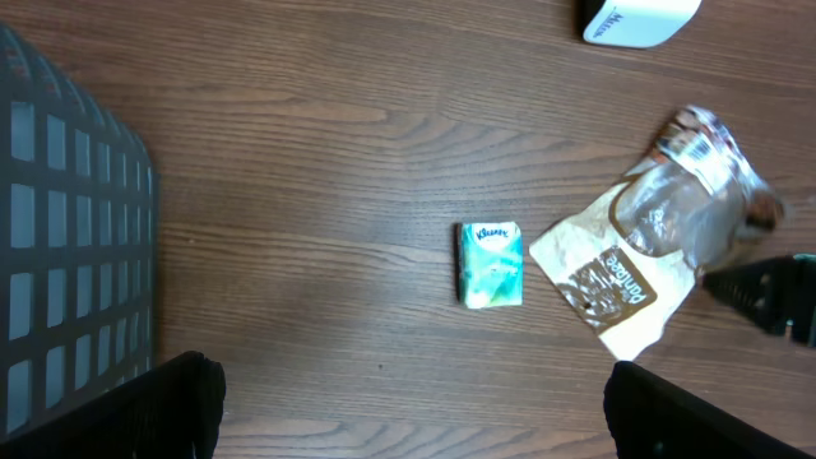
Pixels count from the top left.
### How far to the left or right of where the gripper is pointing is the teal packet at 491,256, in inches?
Roughly 2.7 in to the right for the teal packet at 491,256.

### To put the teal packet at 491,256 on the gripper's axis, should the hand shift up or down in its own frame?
To aim directly at the teal packet at 491,256, the end effector must shift, in its own frame, down.

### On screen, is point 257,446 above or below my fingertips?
Point 257,446 appears below the fingertips in the photo.

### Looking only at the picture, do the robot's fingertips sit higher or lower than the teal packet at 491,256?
The robot's fingertips are lower in the picture.

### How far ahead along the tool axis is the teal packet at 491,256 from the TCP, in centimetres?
The teal packet at 491,256 is 23.9 cm ahead.

